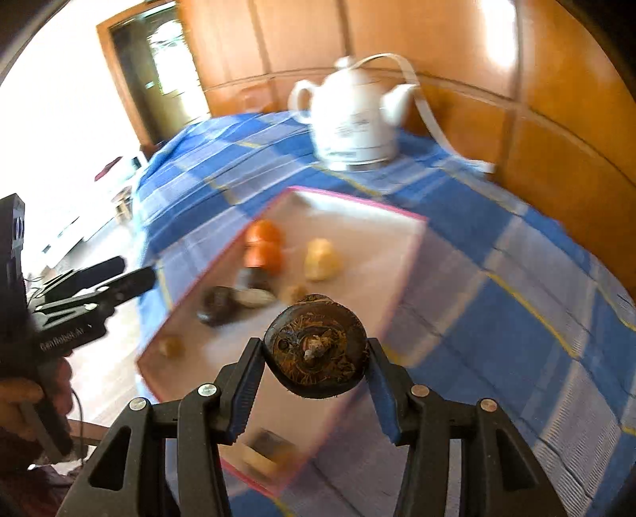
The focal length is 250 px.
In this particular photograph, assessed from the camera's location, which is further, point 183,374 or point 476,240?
point 476,240

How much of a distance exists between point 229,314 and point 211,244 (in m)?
0.142

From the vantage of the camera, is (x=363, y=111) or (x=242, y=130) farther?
(x=242, y=130)

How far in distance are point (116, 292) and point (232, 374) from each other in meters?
0.114

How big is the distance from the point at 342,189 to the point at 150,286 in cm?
29.4

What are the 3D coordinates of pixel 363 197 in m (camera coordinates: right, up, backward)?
(0.072, 0.114, -0.330)

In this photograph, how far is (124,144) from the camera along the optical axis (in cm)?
173.7

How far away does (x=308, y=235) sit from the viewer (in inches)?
11.76

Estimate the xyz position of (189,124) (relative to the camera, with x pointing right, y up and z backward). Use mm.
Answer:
(-2156, 2665, -3241)

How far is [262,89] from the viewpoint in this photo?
2.340ft

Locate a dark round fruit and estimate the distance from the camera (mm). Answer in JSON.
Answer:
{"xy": [317, 350], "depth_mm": 96}

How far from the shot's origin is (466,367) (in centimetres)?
18.0

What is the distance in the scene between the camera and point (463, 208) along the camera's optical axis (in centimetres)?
29.4

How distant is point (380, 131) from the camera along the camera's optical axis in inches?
12.91

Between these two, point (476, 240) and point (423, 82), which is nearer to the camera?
point (476, 240)

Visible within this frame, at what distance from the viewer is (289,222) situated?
32.0 cm

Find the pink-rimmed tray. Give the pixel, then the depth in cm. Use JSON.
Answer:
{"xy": [410, 255], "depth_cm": 22.1}

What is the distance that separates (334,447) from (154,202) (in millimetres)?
591

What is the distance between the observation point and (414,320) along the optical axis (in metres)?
0.216
